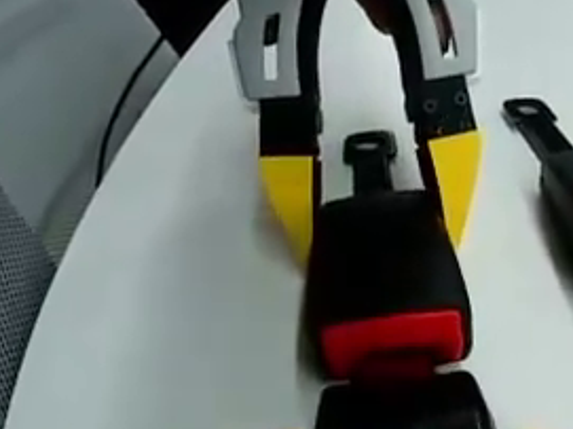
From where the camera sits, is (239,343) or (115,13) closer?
(239,343)

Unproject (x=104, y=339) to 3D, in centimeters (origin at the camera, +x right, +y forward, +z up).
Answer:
(-8.8, 19.2, -5.5)

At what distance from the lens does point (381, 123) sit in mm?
271

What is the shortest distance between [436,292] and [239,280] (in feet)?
0.32

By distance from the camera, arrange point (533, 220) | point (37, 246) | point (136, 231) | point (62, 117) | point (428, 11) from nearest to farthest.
1. point (428, 11)
2. point (533, 220)
3. point (136, 231)
4. point (37, 246)
5. point (62, 117)

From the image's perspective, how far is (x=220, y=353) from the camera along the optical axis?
170 millimetres

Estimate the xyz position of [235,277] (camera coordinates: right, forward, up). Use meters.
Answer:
(-0.023, 0.200, -0.028)

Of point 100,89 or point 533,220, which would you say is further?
point 100,89

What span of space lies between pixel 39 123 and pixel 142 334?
27.9cm

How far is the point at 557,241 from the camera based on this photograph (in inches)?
6.59

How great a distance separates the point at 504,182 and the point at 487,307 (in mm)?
80

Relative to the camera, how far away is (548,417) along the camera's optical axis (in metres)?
0.12

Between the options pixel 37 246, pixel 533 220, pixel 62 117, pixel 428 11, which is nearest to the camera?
pixel 428 11

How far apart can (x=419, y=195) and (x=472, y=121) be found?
37 millimetres

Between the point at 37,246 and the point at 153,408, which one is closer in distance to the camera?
the point at 153,408

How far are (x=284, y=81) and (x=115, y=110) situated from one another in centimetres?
31.0

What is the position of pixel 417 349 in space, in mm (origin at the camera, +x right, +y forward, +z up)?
(39, 127, -41)

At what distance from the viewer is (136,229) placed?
0.817 ft

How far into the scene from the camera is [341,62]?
36.4cm

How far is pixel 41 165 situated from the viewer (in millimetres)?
368

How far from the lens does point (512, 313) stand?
14.8 centimetres

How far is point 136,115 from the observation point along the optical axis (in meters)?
0.42

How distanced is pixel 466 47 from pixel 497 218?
8.0 cm
